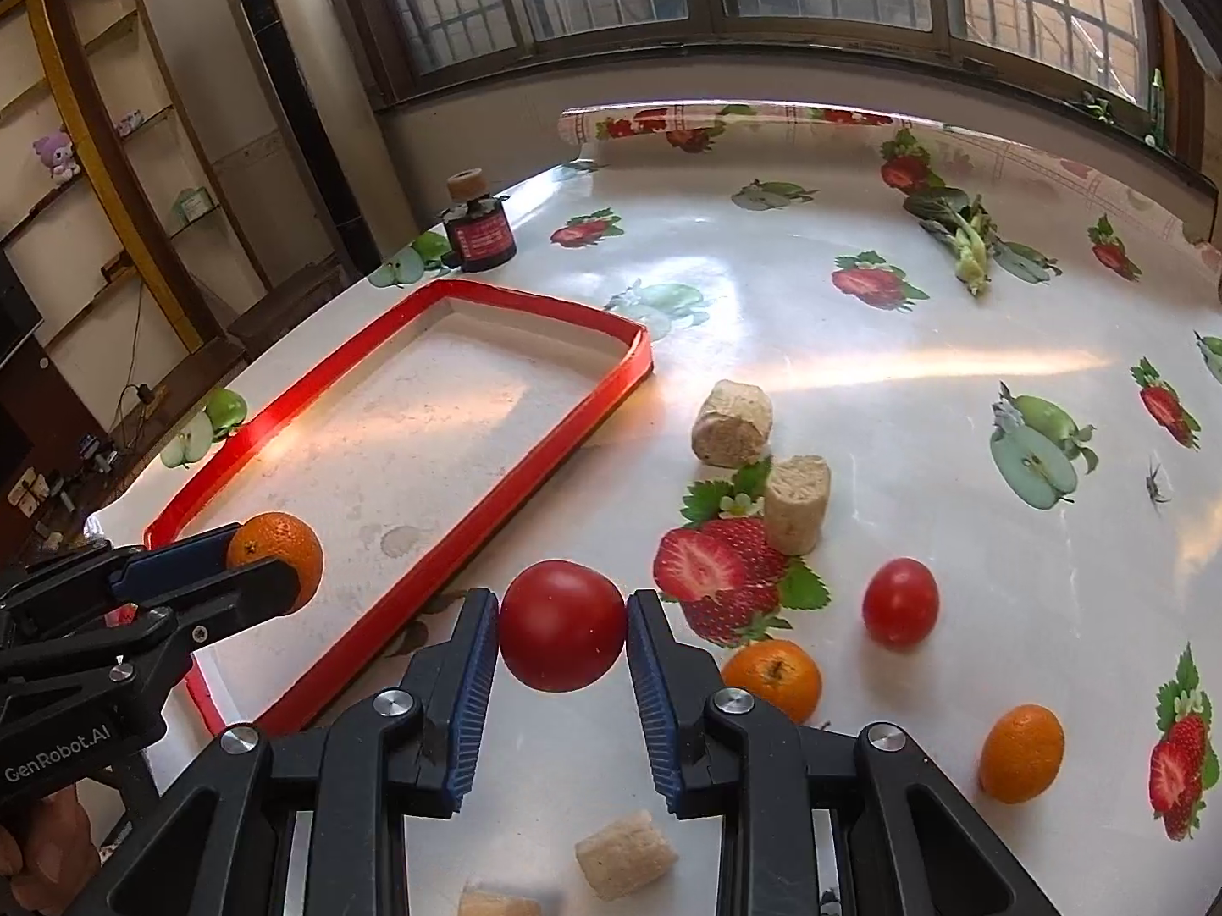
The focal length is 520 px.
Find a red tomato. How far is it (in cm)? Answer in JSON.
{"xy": [561, 621], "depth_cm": 11.0}
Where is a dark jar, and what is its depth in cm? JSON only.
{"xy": [481, 240], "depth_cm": 43.1}
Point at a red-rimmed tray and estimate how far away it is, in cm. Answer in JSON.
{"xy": [513, 320], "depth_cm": 35.5}
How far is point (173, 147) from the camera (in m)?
1.278
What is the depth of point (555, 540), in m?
0.235
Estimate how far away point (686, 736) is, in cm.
7.2
